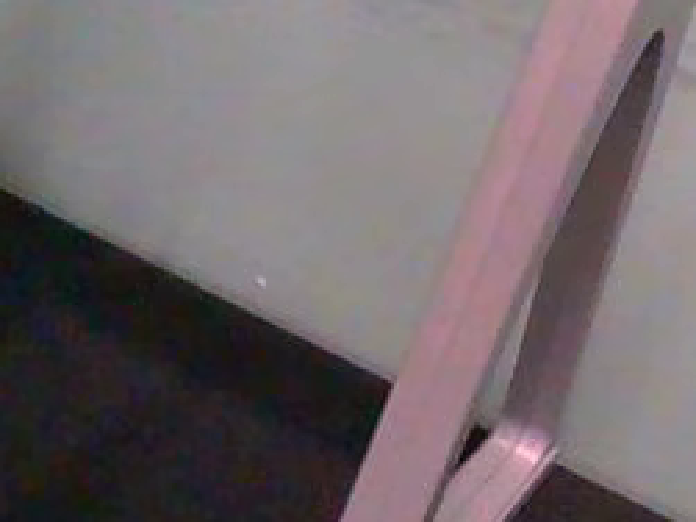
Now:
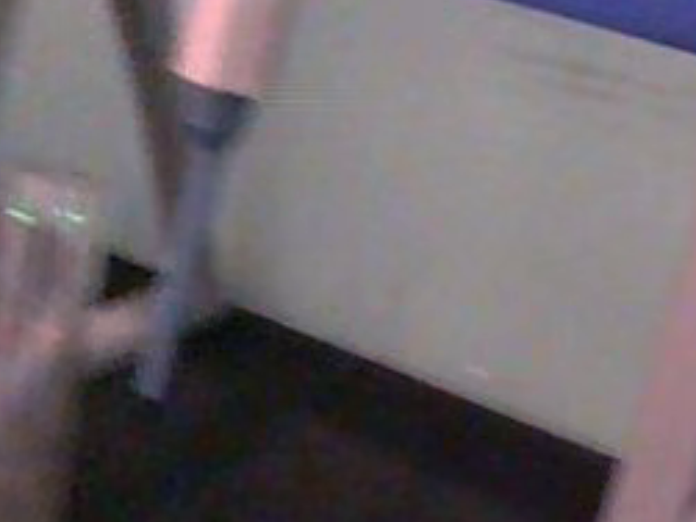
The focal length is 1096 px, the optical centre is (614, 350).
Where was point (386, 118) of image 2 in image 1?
out of view
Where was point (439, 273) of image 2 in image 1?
[224, 169]
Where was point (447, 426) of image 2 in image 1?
[218, 334]
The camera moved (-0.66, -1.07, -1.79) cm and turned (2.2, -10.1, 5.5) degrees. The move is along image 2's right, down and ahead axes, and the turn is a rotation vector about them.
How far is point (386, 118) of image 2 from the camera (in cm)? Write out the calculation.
Same point in image 1: out of view, so can't triangulate
Depth by eye ≈ 47.7 cm
